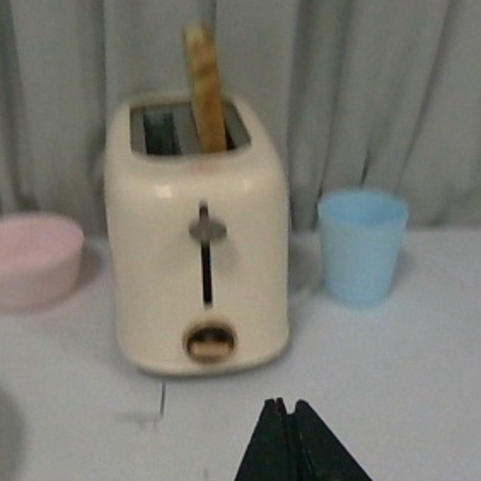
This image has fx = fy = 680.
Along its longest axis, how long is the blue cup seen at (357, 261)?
4.3 in.
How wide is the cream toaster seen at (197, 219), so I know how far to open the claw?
4.9 in.
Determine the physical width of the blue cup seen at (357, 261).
2.6 in.
